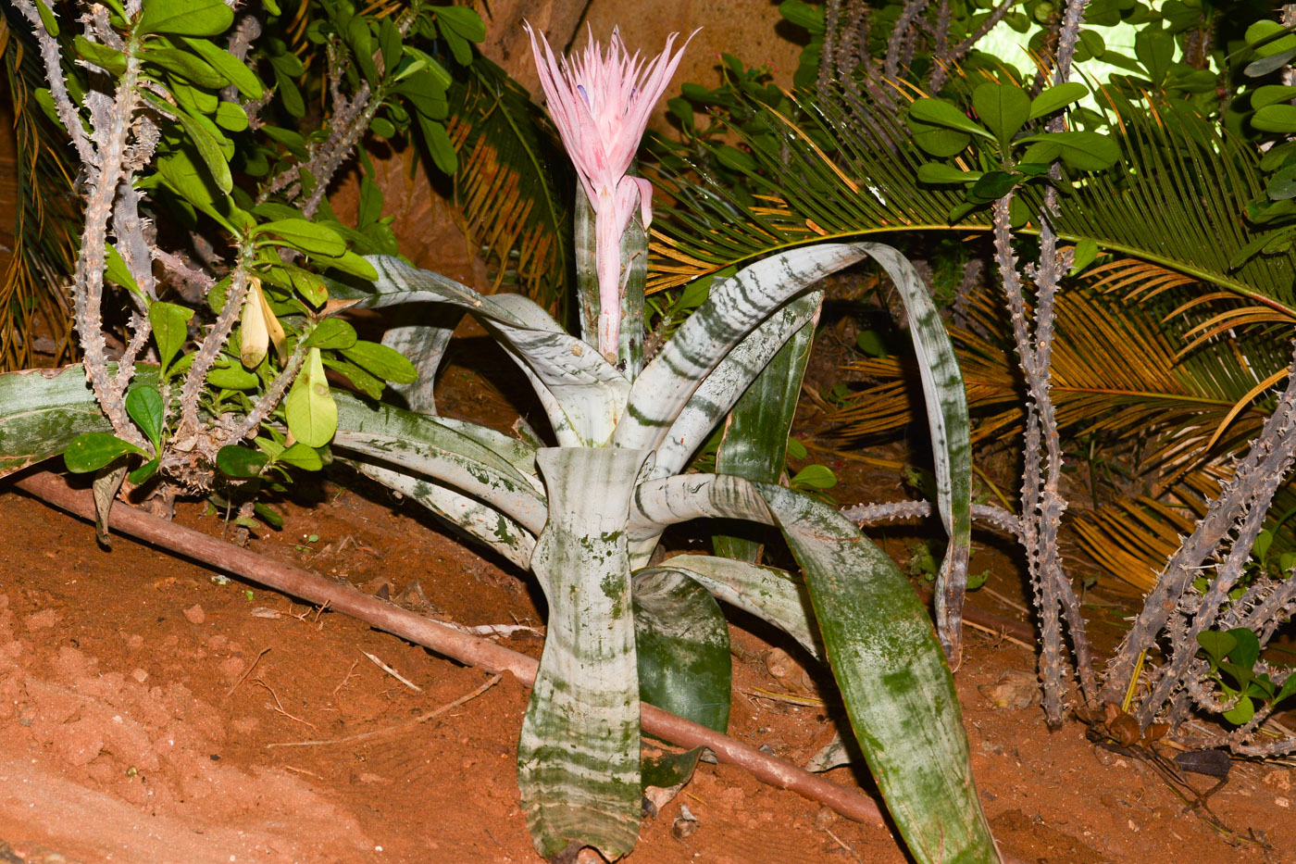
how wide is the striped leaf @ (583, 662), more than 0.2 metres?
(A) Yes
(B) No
(B) No

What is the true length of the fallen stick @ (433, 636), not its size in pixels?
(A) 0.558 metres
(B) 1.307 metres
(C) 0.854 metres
(C) 0.854 metres

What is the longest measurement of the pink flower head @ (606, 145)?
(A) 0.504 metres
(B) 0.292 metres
(B) 0.292 metres

